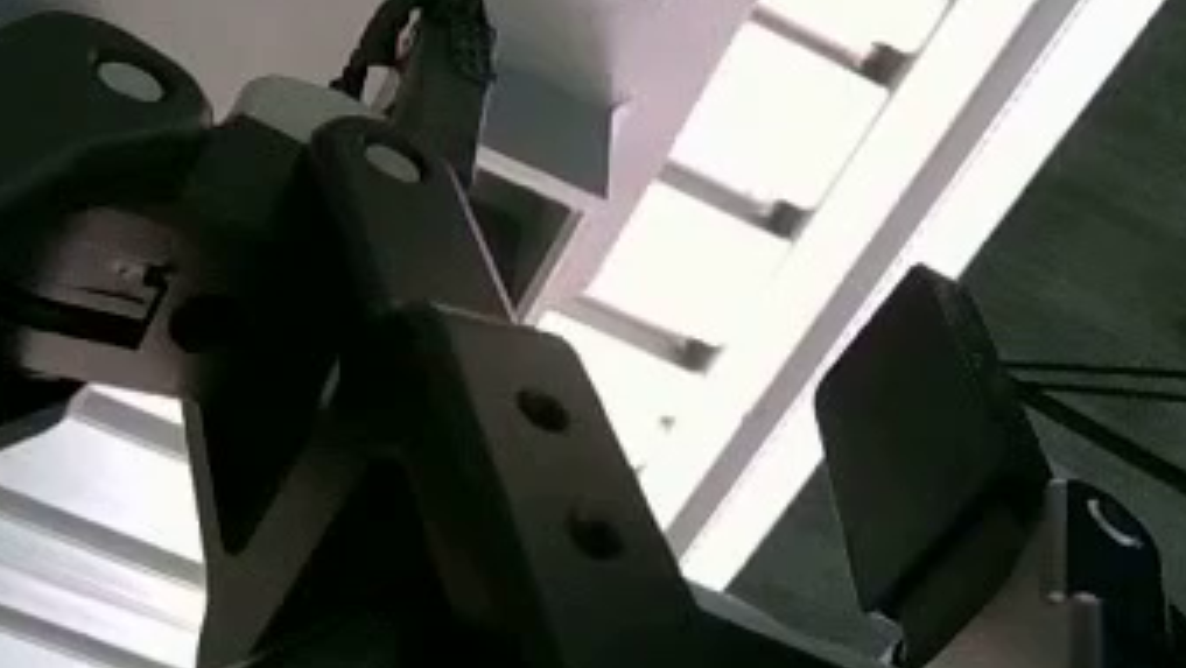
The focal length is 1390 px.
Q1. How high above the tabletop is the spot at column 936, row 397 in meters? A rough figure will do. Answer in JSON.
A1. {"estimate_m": 0.15}

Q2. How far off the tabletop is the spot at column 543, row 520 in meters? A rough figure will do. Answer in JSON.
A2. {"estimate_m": 0.20}

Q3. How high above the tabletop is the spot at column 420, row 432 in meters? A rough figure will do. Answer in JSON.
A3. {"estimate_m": 0.19}

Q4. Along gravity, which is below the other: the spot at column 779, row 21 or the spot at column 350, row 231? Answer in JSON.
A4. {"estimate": "spot at column 779, row 21"}

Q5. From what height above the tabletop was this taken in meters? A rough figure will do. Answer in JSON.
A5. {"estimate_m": 0.26}

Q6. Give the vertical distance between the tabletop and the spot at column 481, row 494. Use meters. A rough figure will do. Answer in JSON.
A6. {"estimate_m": 0.20}

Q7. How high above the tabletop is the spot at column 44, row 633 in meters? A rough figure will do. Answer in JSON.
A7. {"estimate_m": 0.00}

